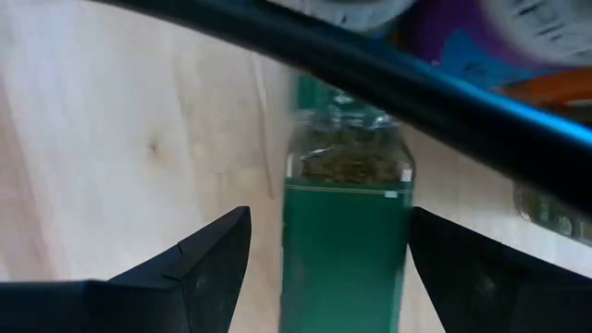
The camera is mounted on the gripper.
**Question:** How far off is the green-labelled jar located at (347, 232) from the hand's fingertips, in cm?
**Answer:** 1.2

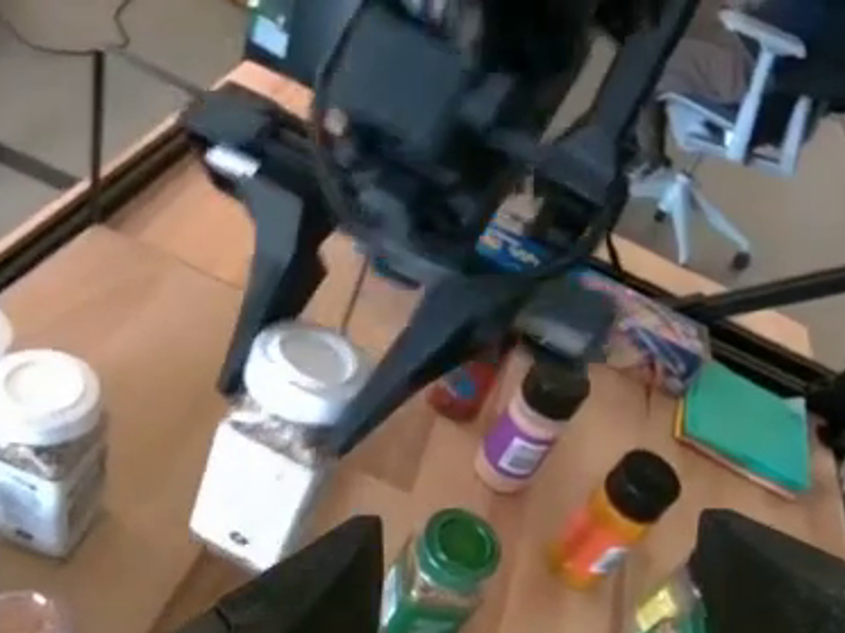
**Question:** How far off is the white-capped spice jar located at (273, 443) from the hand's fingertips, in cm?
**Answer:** 18.3

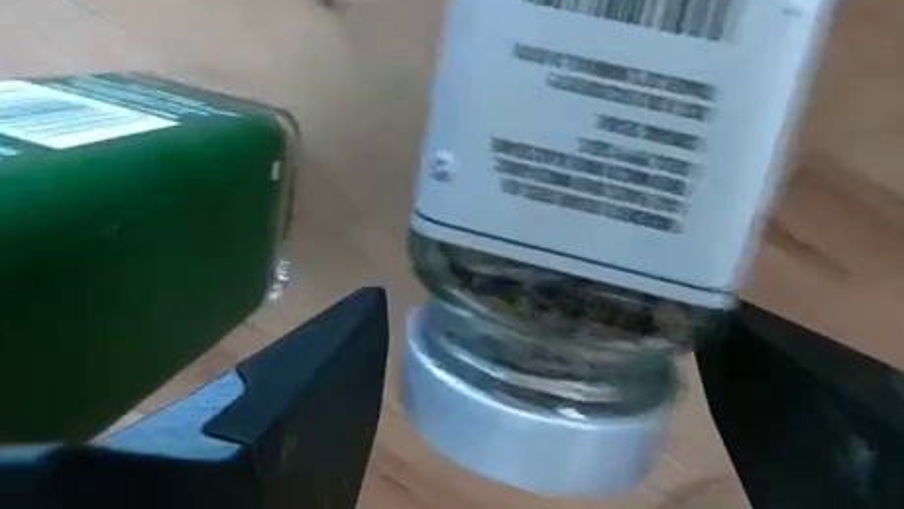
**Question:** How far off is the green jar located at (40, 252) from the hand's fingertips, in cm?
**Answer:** 7.3

